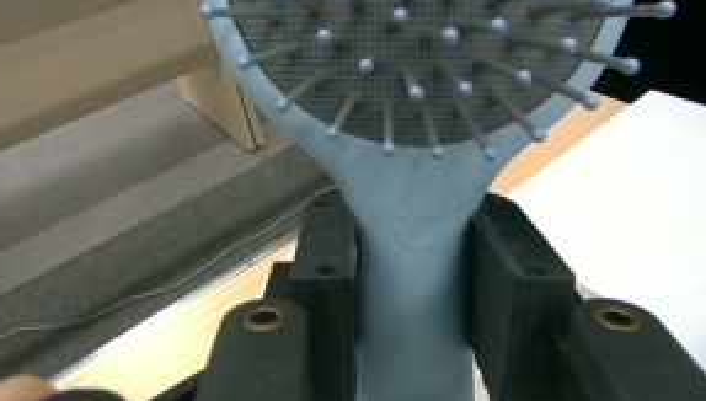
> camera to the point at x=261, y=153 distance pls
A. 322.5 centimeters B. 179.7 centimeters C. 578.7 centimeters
B
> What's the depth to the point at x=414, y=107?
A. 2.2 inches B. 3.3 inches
B
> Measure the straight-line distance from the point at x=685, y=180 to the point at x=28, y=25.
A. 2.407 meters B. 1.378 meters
B
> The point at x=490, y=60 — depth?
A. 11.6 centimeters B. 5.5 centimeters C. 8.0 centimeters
C
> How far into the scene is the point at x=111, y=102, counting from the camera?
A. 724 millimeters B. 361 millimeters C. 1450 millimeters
C
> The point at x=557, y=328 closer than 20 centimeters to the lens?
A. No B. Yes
B
